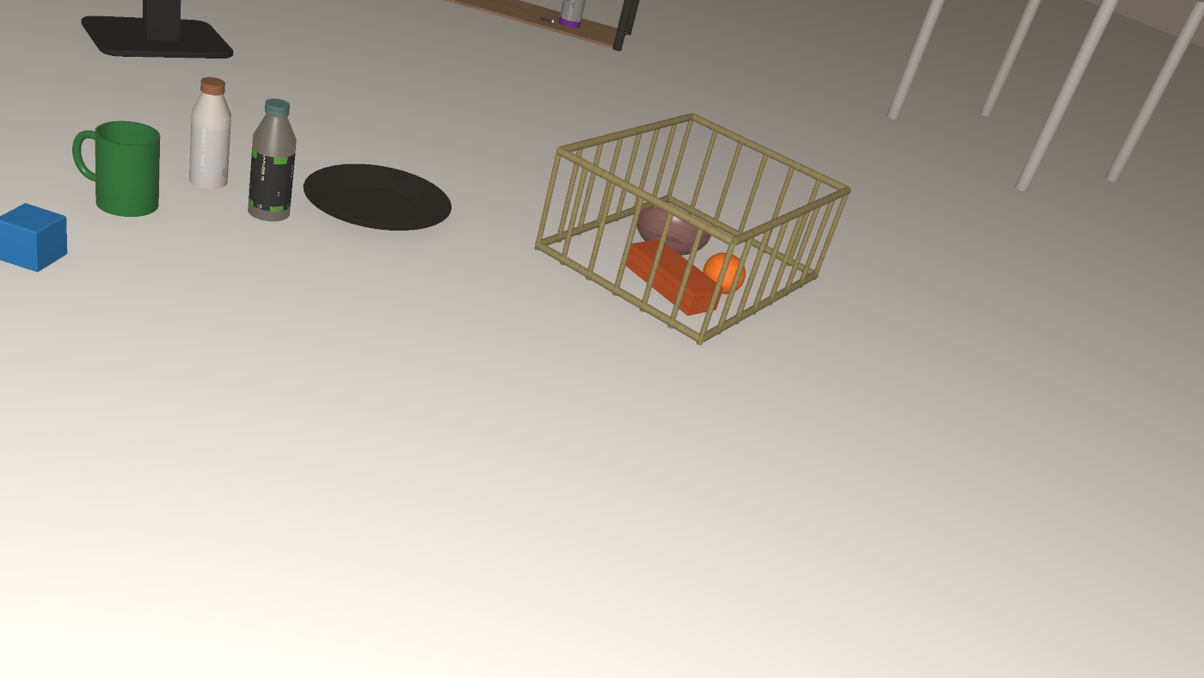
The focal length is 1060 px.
Are the camera and the spot at column 58, row 222 more than 50 centimetres apart? True or false?
true
Depth estimate for the spot at column 190, row 161, please. Use centimeters. Use a full sentence.
The camera sees the spot at column 190, row 161 at a depth of 144 centimetres.
how far away is the bottle located at column 272, row 163 from the camera in this shot
Use centimeters. Use a full sentence.
Seen from the camera, the bottle located at column 272, row 163 lies at a depth of 137 centimetres.
Now find how far the monitor located at column 156, row 33 is from the block located at column 33, row 237. Use centimeters. Use a full sentence.
Measured point to point, the block located at column 33, row 237 and the monitor located at column 156, row 33 are 79 centimetres apart.
Estimate the camera's range to the monitor located at column 156, row 33. Use centimeters. Use a full sentence.
The depth of the monitor located at column 156, row 33 is 182 centimetres.
